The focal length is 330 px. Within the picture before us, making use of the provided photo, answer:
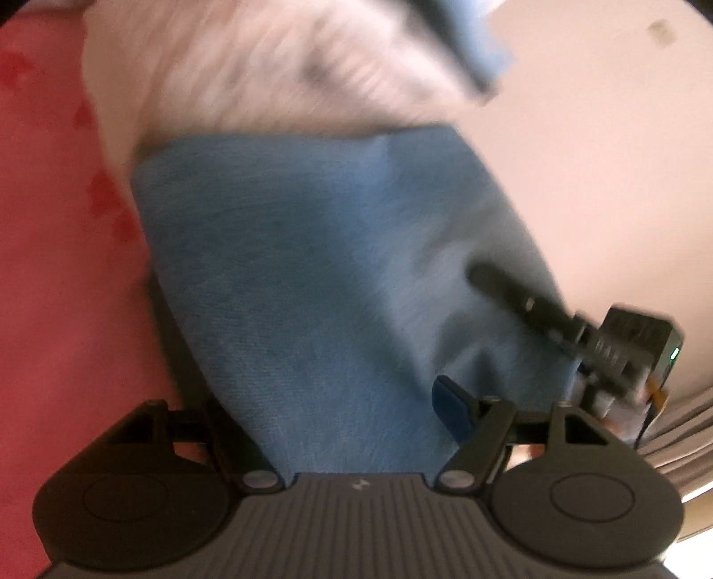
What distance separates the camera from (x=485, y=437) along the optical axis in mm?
77

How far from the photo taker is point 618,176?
2.435 ft

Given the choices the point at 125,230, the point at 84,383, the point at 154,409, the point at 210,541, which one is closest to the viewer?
the point at 210,541

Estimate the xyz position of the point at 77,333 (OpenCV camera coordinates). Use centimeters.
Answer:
(-13.5, 1.4, 11.7)

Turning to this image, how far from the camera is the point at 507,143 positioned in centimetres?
85.7

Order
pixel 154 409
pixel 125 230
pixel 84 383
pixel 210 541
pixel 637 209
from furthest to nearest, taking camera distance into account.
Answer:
pixel 637 209 > pixel 125 230 > pixel 84 383 > pixel 154 409 > pixel 210 541

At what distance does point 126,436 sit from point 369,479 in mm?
68

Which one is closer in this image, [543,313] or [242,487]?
[242,487]

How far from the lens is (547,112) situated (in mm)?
765

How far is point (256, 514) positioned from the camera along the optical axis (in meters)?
0.049

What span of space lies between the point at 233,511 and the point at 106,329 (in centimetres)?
13.4

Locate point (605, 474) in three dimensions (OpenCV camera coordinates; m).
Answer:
(0.054, 0.037, 0.050)

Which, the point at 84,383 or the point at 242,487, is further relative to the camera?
the point at 84,383

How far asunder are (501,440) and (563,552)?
0.131 ft

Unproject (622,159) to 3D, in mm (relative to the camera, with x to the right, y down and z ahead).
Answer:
(821, -454, 715)

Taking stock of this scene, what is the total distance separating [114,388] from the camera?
0.124 metres

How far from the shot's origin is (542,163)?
2.748ft

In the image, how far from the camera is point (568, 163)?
802 millimetres

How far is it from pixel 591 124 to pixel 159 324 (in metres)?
1.142

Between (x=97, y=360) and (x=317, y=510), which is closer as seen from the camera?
(x=317, y=510)

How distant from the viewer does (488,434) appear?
7.8 cm

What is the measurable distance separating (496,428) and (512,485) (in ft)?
0.088
